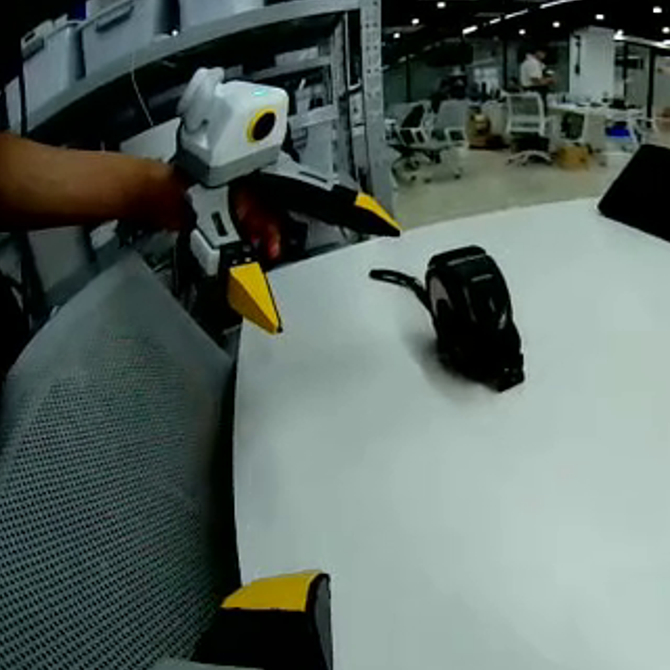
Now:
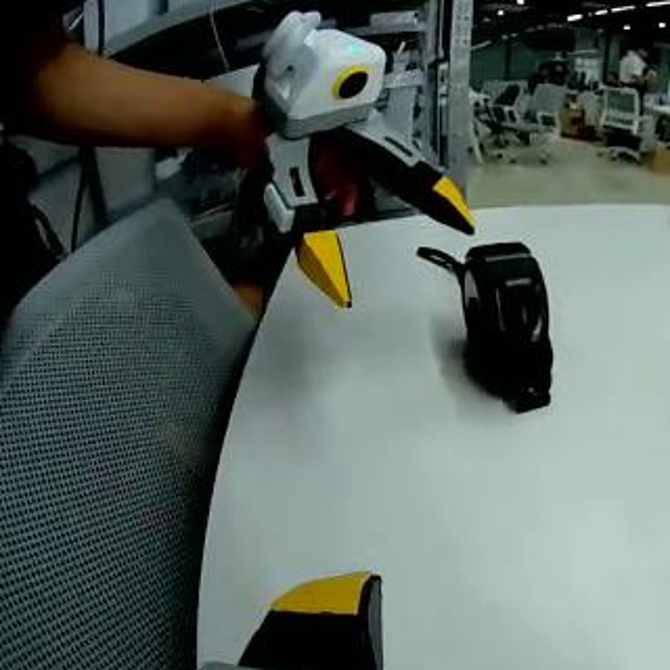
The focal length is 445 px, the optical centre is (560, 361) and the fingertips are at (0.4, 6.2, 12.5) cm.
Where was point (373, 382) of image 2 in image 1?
[360, 389]
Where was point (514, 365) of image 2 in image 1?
[488, 351]
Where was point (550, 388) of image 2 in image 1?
[523, 366]
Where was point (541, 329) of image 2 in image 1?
[506, 318]
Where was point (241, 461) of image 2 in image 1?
[249, 490]
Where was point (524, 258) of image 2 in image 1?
[481, 258]
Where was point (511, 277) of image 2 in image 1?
[475, 274]
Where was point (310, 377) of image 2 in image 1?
[298, 397]
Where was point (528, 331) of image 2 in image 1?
[496, 320]
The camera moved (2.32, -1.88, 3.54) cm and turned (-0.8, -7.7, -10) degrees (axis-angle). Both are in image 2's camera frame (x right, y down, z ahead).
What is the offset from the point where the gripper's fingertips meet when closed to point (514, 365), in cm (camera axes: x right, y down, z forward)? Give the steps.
In image 1: (488, 351)
Lens distortion: small
With the camera's turn undone = (488, 351) rotated by (0.8, 7.7, 10) degrees = (551, 338)
Parallax in x = 551 - 514 = 37 px
Pixels from centre = 551 - 560 = -9 px
Depth = (focal length * move right - pixels from centre * move ahead) / parallax = (445 * 2.32 - (-9) * 3.54) / 37 = (1032.4 - (-31.86)) / 37 = 1064.26 / 37 = 28.8 cm
Right of the camera = (x - centre x) * depth / focal length = (514 - 560) * 28.8 / 445 = -3.0 cm
Down from the camera = (y - centre y) * depth / focal length = (365 - 361) * 28.8 / 445 = 0.3 cm
Offset = (right, down, depth) - fingertips = (-3.0, 0.3, 28.8) - (0.4, 6.2, 12.5) = (-3.4, -5.9, 16.3) cm
If I closed now, would that point be between the fingertips? no
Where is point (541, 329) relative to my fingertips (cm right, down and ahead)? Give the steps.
In image 1: (506, 318)
Lens distortion: small
With the camera's turn undone = (506, 318) rotated by (0.8, 7.7, 10) degrees = (575, 309)
Parallax in x = 575 - 541 = 34 px
Pixels from centre = 575 - 560 = 15 px
Depth = (focal length * move right - pixels from centre * move ahead) / parallax = (445 * 2.32 - 15 * 3.54) / 34 = (1032.4 - 53.1) / 34 = 979.3 / 34 = 28.8 cm
Right of the camera = (x - centre x) * depth / focal length = (541 - 560) * 28.8 / 445 = -1.2 cm
Down from the camera = (y - centre y) * depth / focal length = (329 - 361) * 28.8 / 445 = -2.1 cm
Offset = (right, down, depth) - fingertips = (-1.2, -2.1, 28.8) - (0.4, 6.2, 12.5) = (-1.6, -8.3, 16.3) cm
If I closed now, would that point be between the fingertips? no
